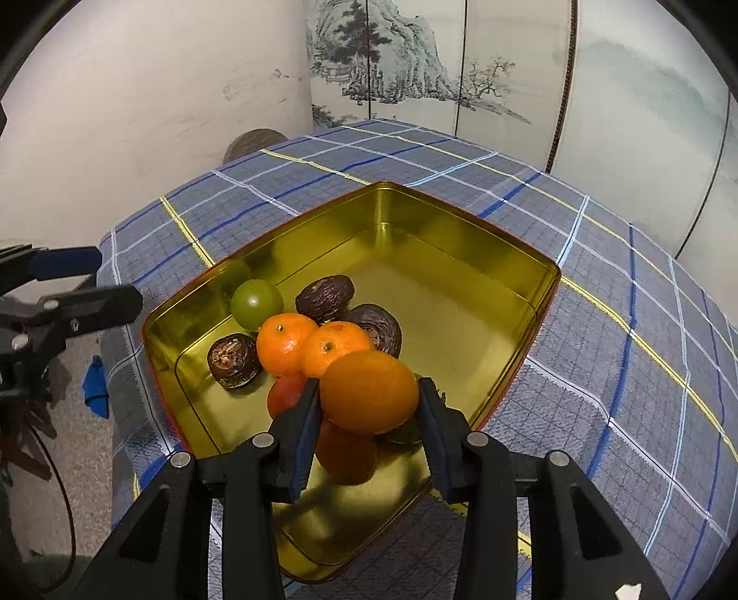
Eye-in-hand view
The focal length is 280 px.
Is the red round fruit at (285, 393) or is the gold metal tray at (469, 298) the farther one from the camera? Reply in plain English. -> The gold metal tray lies farther out.
